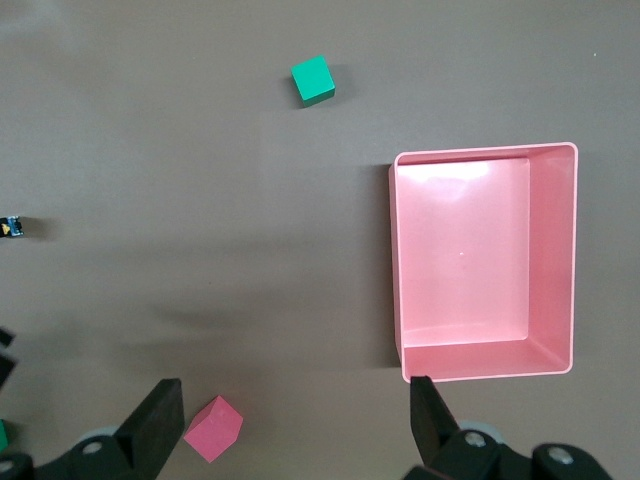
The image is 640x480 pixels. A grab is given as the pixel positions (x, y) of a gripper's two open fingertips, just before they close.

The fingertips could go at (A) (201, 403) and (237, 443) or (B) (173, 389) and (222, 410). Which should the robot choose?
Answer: A

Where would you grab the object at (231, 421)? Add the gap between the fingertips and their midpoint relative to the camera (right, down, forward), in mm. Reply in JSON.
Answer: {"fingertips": [[197, 408], [232, 446]], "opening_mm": 87, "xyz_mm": [-175, 303, 625]}

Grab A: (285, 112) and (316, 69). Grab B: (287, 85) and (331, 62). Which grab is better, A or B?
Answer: B

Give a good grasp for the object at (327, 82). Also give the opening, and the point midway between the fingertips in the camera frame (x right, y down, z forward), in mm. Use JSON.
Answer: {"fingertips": [[292, 93], [335, 74]], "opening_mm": 69, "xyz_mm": [-13, -231, 566]}

